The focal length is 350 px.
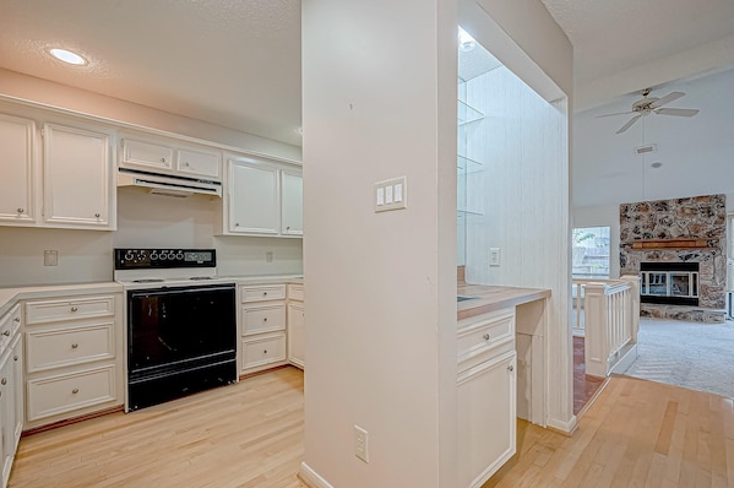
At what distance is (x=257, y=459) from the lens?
6.52ft

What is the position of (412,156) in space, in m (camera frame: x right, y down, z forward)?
(0.16, -0.32, 1.26)

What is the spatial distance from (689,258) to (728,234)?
75cm

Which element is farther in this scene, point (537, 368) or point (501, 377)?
point (537, 368)

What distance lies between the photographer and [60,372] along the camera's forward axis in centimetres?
236

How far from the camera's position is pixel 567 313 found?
2191 mm

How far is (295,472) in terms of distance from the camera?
6.08 ft

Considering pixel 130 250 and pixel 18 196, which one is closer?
pixel 18 196

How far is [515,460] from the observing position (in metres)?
1.91

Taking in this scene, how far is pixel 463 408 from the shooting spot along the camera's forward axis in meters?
1.43

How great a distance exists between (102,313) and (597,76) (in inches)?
162

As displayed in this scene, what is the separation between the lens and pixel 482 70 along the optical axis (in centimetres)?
251

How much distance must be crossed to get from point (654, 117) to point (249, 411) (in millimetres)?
6572

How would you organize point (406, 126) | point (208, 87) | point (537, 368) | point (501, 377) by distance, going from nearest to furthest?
point (406, 126) → point (501, 377) → point (537, 368) → point (208, 87)

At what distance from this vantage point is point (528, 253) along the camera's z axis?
2347mm

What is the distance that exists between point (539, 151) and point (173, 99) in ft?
9.70

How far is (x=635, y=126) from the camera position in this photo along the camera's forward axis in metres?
5.42

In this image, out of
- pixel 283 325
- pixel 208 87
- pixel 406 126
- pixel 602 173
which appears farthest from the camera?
pixel 602 173

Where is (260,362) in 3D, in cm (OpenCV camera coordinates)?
(-98, 109, 330)

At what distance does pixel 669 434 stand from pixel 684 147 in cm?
574

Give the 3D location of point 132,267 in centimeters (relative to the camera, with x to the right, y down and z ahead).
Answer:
(-194, 20, 298)

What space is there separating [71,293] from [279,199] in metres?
1.91
